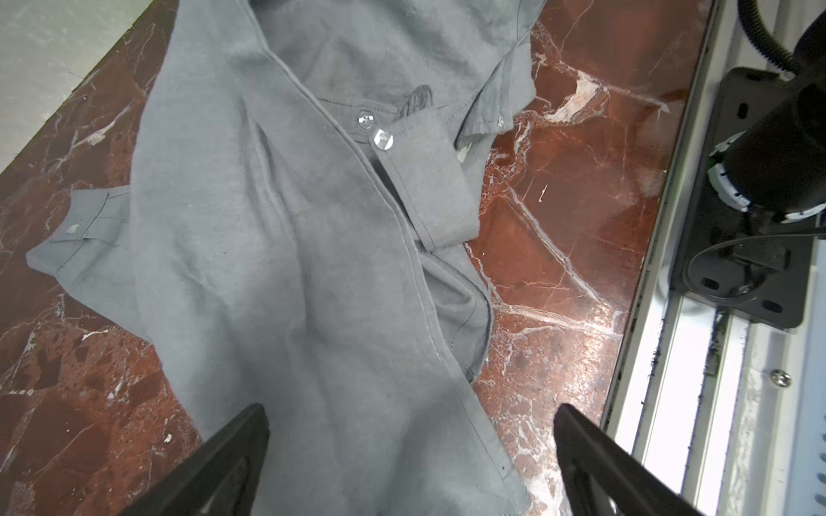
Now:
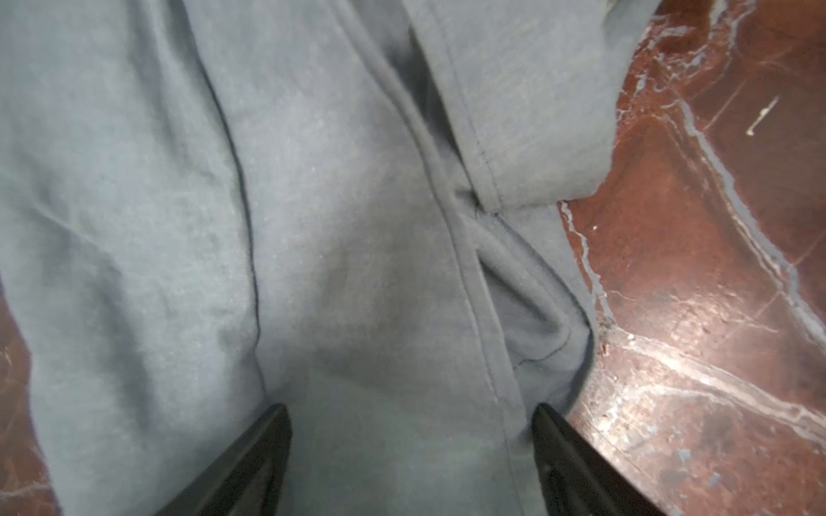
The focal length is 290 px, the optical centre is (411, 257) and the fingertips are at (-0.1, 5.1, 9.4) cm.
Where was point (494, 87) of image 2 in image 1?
[423, 194]
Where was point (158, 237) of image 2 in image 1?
[252, 284]
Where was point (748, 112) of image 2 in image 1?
[537, 191]
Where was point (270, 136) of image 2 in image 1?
[315, 223]
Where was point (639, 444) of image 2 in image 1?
[524, 362]
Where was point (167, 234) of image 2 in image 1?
[261, 284]
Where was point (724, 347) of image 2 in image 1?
[550, 301]
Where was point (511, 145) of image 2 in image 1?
[434, 218]
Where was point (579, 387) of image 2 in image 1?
[489, 334]
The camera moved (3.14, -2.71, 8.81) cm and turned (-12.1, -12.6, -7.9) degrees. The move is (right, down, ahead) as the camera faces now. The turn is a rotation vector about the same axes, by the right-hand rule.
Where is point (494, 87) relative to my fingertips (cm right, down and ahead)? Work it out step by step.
In image 1: (423, 194)
Lens distortion: small
Without the rotation = (423, 194) rotated by (12.1, 12.6, 7.9) degrees = (506, 129)
Parallax in y = 129 − 87 = 42 px
Pixels from centre = 129 − 257 = -128 px
Depth = (focal length × move down − pixels from centre × move ahead) ÷ parallax = (290 × (-2.71) − (-128) × 8.81) ÷ 42 = (-785.9 − (-1127.68)) ÷ 42 = 341.78 ÷ 42 = 8.1 cm
Right of the camera ≈ 2.3 cm
Down from the camera ≈ -4.5 cm
From the fingertips = (right, down, depth) − fingertips = (2.3, -4.5, 8.1) − (-0.1, 5.1, 9.4) = (2.4, -9.6, -1.3) cm
Between the fingers? no
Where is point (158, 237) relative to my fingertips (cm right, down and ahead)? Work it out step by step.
In image 1: (252, 284)
Lens distortion: small
Without the rotation = (252, 284) rotated by (12.1, 12.6, 7.9) degrees = (328, 207)
Parallax in x = 328 − 158 = 170 px
Pixels from centre = 328 − 411 = -83 px
Depth = (focal length × move right − pixels from centre × move ahead) ÷ parallax = (290 × 3.14 − (-83) × 8.81) ÷ 170 = (910.6 − (-731.23)) ÷ 170 = 1641.83 ÷ 170 = 9.7 cm
Right of the camera = (x − centre x) × depth ÷ focal length = (158 − 411) × 9.7 ÷ 290 = -8.5 cm
Down from the camera = (y − centre y) × depth ÷ focal length = (237 − 257) × 9.7 ÷ 290 = -0.7 cm
From the fingertips = (right, down, depth) − fingertips = (-8.5, -0.7, 9.7) − (-0.1, 5.1, 9.4) = (-8.4, -5.8, 0.3) cm
Between the fingers? no
